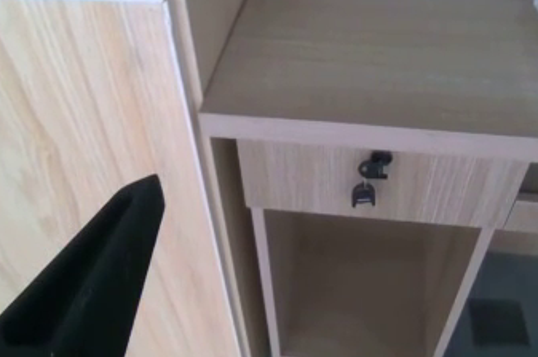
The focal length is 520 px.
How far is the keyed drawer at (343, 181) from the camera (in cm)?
55.8
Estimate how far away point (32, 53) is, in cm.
46.6
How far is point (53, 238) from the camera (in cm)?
69.2
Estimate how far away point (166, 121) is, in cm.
50.7
